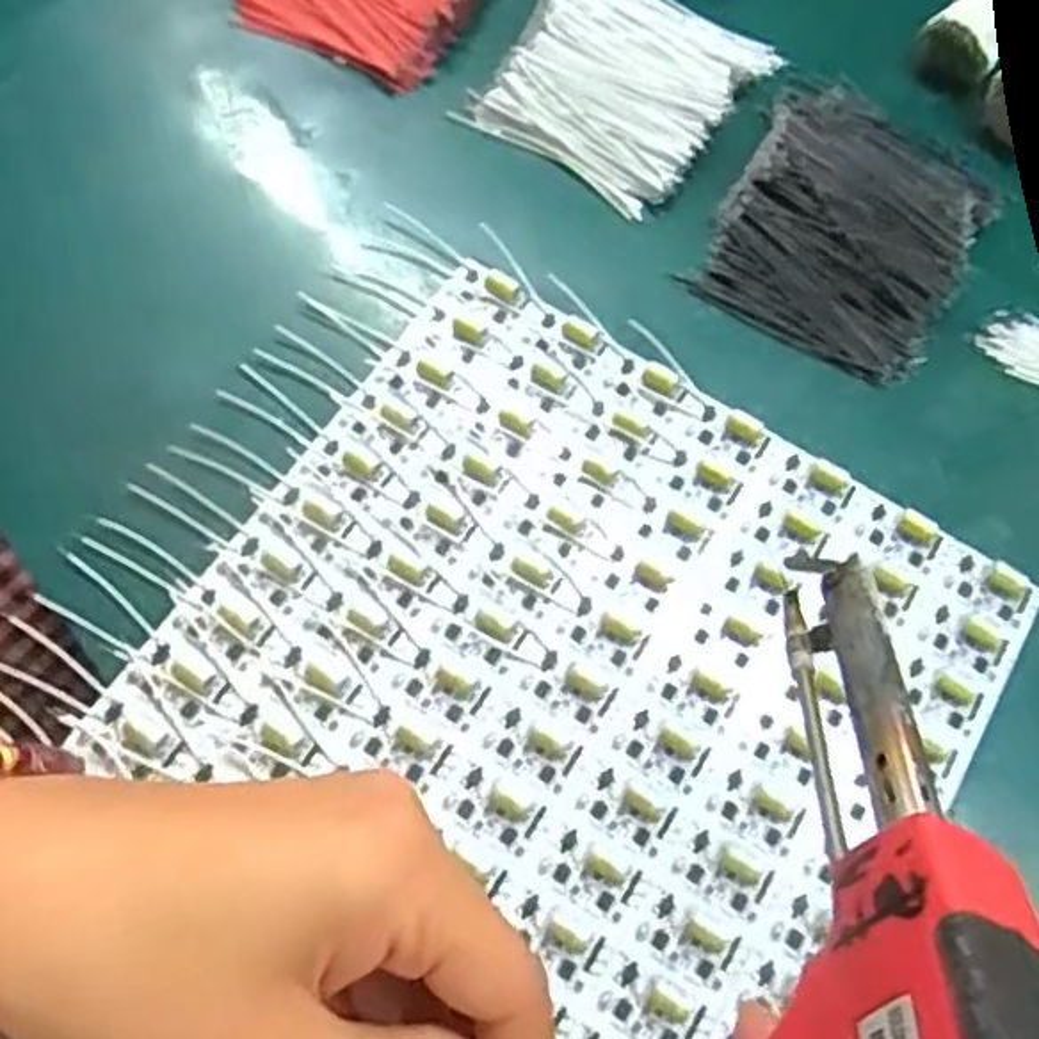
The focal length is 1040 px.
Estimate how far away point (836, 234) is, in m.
0.408
